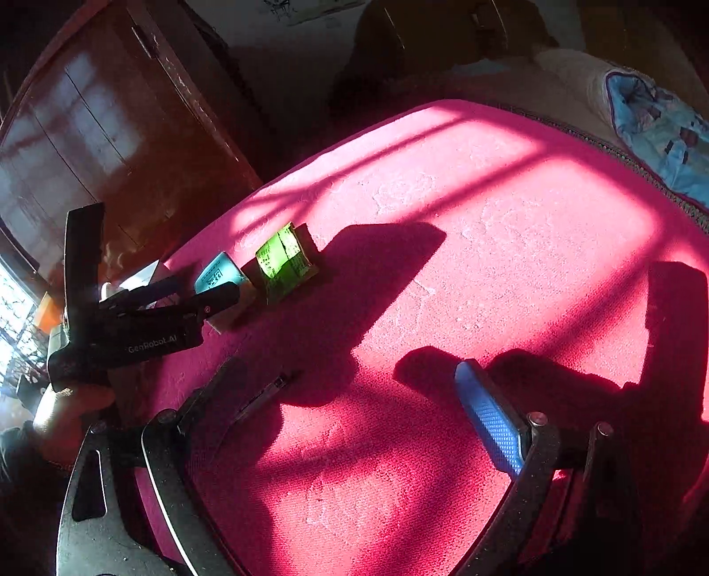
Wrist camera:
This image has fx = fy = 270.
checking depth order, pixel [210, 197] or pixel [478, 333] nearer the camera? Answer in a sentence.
Pixel [478, 333] is in front.

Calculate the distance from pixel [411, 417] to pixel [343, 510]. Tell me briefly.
Approximately 2.4in.

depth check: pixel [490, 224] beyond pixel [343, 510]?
Yes

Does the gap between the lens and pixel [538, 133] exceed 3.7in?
Yes

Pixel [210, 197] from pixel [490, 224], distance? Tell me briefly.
Straight line: 15.7in.

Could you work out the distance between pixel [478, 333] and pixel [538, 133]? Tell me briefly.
Just about 9.5in.

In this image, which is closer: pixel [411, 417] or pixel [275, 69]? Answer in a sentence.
Pixel [411, 417] sits closer.

